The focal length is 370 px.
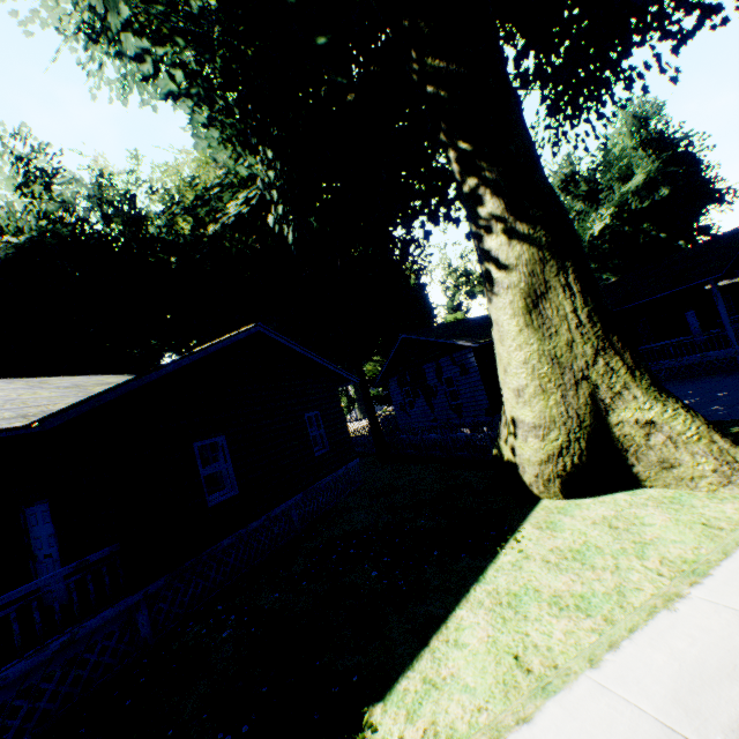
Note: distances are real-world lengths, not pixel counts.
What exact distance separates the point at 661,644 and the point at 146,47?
748 inches

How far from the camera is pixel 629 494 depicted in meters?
7.62

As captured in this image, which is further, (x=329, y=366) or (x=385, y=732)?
(x=329, y=366)

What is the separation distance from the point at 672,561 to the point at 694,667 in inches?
82.8

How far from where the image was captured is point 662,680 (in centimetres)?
342

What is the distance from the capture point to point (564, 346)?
335 inches

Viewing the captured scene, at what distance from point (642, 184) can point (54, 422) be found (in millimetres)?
53158

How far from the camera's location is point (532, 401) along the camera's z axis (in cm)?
876

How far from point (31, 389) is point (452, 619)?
1045cm

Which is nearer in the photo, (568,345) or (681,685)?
(681,685)

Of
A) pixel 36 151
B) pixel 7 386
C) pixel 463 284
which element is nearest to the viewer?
pixel 7 386

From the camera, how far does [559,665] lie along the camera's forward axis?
4023 mm

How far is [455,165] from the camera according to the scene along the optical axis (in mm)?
10016

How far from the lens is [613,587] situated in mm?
5008

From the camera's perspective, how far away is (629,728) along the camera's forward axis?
10.2 feet

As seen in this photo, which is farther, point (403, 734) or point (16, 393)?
point (16, 393)

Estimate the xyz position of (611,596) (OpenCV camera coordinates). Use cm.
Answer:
(317, 298, 485)

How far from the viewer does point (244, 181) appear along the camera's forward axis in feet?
51.3

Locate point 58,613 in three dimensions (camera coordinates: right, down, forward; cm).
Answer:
(-505, 396, 599)

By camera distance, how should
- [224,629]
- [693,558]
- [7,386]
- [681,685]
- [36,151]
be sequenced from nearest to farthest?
[681,685], [693,558], [224,629], [7,386], [36,151]

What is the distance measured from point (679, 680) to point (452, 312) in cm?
5269

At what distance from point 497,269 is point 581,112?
10.3m

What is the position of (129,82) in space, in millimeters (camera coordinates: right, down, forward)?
(-10963, -13129, 16906)
